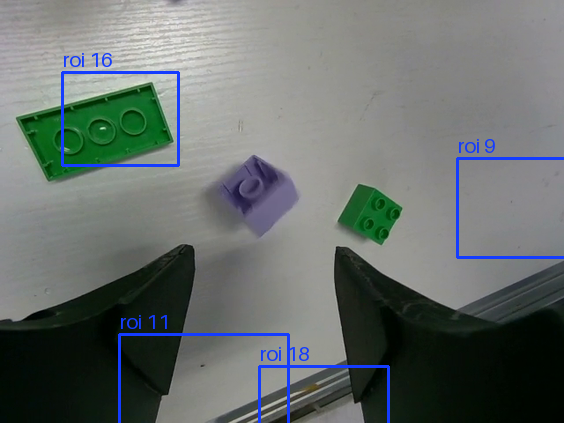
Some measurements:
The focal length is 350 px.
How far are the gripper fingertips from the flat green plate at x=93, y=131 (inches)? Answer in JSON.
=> {"estimate_in": 4.2}
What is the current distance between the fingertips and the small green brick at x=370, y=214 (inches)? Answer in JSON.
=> {"estimate_in": 4.6}
